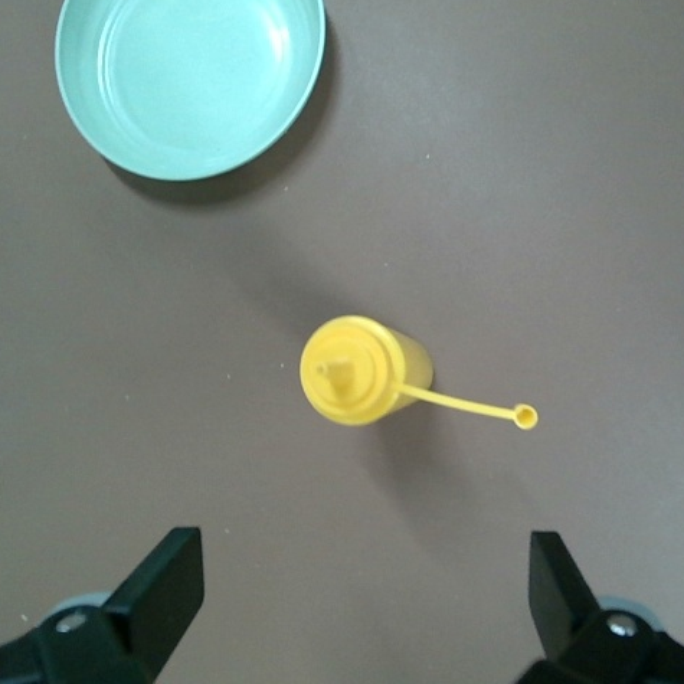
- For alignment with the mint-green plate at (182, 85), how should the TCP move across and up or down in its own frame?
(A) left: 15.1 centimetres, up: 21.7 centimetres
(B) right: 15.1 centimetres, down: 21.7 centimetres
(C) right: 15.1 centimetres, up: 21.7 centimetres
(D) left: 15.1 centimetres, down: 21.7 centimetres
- (A)
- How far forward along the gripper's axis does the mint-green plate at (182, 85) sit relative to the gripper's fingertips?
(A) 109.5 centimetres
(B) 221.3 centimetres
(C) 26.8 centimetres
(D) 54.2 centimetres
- (C)
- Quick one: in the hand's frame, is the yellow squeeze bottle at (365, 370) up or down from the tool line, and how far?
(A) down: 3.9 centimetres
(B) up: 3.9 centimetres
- (B)
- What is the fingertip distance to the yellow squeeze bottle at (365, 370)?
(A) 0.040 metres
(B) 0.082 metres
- (B)
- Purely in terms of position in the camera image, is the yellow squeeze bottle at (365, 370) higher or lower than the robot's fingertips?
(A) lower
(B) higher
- (B)
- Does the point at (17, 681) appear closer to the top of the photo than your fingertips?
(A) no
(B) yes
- (A)
